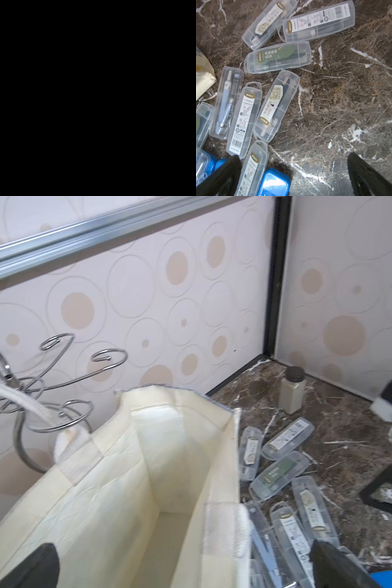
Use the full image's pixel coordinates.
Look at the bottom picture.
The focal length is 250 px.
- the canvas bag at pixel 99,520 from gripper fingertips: 0.234 meters
